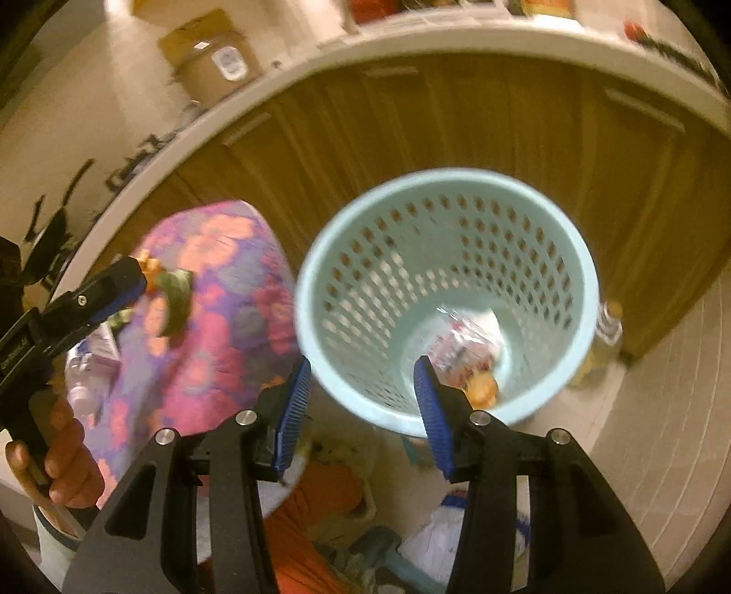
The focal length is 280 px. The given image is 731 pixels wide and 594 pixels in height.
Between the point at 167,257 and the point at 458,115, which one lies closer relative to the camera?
the point at 167,257

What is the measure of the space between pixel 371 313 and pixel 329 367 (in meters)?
0.161

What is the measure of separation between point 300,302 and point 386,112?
57.9cm

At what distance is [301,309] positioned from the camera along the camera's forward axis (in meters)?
0.258

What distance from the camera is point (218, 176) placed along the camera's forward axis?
585 millimetres

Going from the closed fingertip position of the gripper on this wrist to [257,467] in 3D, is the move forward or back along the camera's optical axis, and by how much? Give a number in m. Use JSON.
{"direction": "back", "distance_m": 0.066}

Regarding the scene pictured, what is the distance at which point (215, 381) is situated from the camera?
190 mm

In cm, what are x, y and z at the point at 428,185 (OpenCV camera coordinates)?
(7.4, -12.9, 30.2)

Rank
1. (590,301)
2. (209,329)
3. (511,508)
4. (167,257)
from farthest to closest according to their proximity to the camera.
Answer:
(167,257) → (209,329) → (590,301) → (511,508)

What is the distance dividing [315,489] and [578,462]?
0.499 m

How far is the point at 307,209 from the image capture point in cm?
82.4

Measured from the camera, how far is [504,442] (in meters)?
0.063

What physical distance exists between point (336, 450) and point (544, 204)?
755 mm

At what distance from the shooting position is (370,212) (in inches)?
12.32

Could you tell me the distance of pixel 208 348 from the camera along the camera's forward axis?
0.202 metres

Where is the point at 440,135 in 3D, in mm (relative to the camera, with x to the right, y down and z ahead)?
(170, -365, 546)

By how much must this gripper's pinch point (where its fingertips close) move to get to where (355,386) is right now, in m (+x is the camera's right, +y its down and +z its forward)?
(-0.009, 0.032, 0.080)

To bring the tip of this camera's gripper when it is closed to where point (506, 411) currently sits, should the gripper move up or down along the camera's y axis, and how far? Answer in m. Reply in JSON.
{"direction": "down", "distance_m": 0.037}

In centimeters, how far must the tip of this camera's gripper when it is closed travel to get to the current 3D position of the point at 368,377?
16.2

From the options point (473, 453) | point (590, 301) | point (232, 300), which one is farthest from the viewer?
point (232, 300)

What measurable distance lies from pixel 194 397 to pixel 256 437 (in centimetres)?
15.4

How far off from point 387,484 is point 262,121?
1.037 metres

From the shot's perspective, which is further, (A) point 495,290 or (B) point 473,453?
(A) point 495,290

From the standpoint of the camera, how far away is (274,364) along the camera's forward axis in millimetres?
252

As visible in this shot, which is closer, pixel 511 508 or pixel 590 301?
pixel 511 508

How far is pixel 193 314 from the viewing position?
230 mm

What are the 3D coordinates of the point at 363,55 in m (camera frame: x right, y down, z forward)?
(-0.004, -0.536, 0.452)
